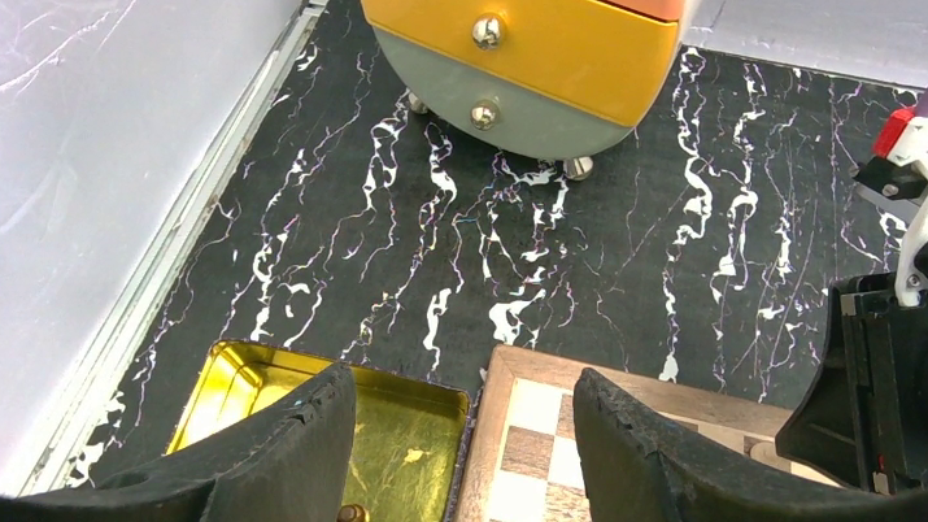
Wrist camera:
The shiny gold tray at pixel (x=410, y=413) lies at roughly 387 mm from the camera.
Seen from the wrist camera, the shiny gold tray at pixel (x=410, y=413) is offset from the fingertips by 39 mm left.
